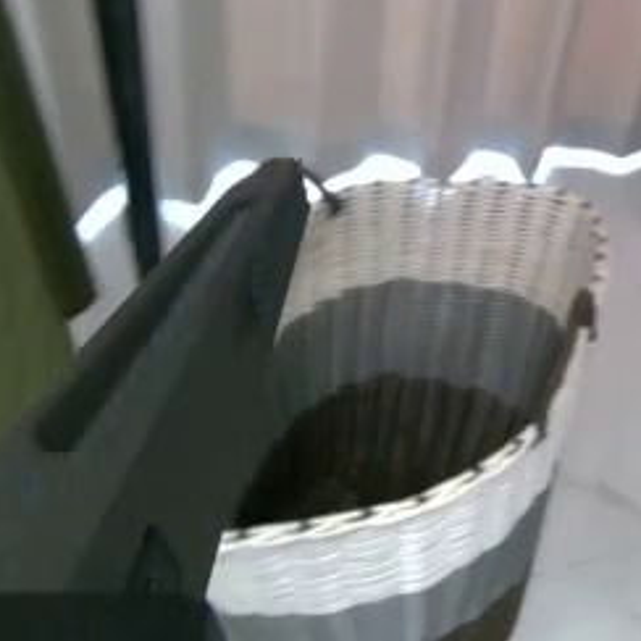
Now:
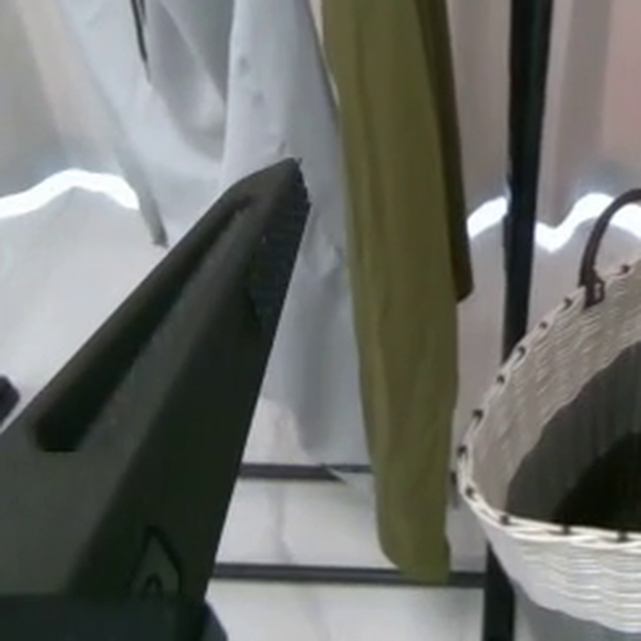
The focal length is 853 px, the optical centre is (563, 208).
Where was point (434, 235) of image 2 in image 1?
[12, 250]
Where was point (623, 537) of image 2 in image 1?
[305, 525]
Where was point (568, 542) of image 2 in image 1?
[247, 546]
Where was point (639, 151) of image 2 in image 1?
[278, 111]
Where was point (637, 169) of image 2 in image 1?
[278, 130]
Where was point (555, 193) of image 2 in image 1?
[189, 167]
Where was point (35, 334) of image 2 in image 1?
out of view
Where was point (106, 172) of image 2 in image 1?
out of view
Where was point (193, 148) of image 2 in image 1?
out of view
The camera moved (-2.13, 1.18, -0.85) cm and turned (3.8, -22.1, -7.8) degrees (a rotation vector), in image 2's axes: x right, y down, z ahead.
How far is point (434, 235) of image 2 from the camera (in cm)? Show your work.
Same point in image 1: (12, 250)
Lens distortion: too large to triangulate
Estimated depth ≈ 54.5 cm
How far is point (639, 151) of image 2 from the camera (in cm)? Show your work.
Same point in image 1: (278, 111)
Lens distortion: small
Corrected for the turn = (278, 111) rotated by (-3.8, 22.1, 7.8) degrees = (628, 158)
Disparity in x = 628 - 639 = -11 px
Pixels from centre = 628 - 563 = 65 px
Depth = (focal length · move right - pixels from centre · move ahead) / disparity = (853 · (-2.13) - 65 · (-0.85)) / (-11) = (-1816.89 - (-55.25)) / (-11) = -1761.64 / (-11) = 160.1 cm
